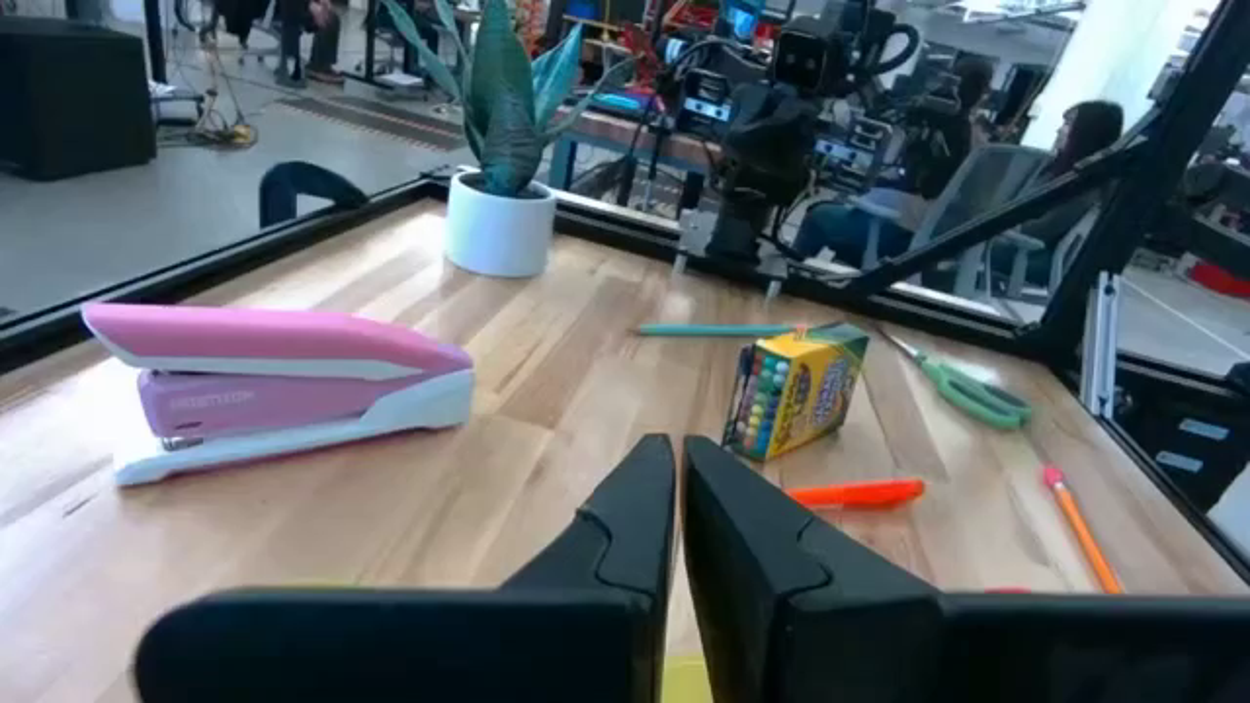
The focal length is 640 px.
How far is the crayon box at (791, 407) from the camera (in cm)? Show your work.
True size ≈ 8.4 cm
Edges: (782, 452), (808, 328)
Size in pixels = √((808 - 782)² + (452 - 328)²) = 127 px
Distance = focal length × true size / size in pixels = 640 × 8.4 / 127 = 42.3 cm
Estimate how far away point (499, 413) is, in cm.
40.4
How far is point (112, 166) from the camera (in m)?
3.182
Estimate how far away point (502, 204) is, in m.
0.567
